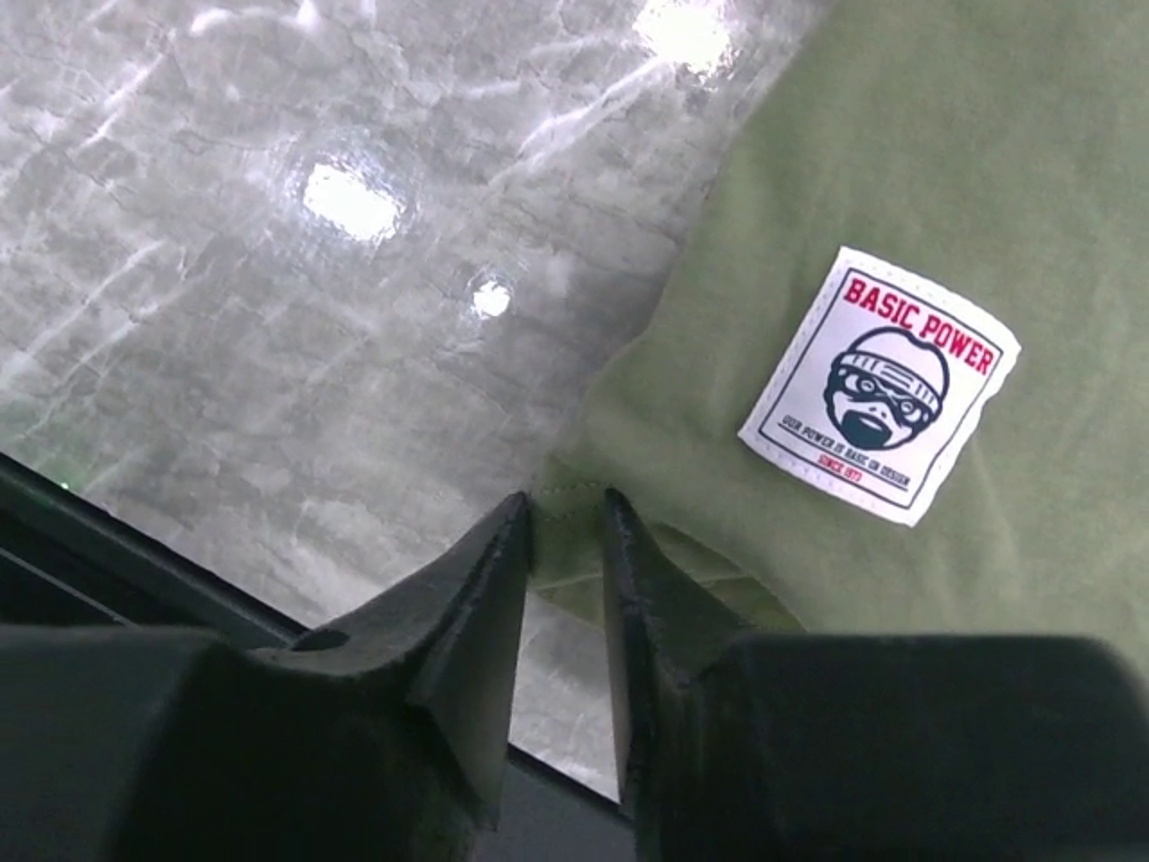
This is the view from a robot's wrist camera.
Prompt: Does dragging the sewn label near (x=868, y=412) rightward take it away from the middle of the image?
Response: yes

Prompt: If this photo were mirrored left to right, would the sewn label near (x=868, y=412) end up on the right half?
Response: no

